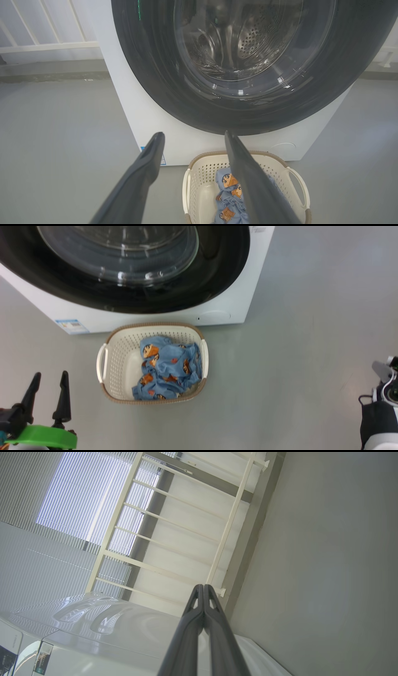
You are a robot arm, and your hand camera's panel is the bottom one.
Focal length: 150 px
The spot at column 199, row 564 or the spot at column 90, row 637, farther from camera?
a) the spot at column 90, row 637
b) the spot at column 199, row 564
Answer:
b
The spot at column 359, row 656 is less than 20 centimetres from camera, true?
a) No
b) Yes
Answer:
a
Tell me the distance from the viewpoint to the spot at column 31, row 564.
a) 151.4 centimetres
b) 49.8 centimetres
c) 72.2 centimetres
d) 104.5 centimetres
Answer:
d
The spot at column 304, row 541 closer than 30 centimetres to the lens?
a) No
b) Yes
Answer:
a
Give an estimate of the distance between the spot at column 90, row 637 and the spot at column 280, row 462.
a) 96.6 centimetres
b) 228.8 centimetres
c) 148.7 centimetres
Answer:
c
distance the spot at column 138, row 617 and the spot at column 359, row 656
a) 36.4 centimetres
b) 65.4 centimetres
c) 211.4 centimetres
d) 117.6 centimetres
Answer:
b
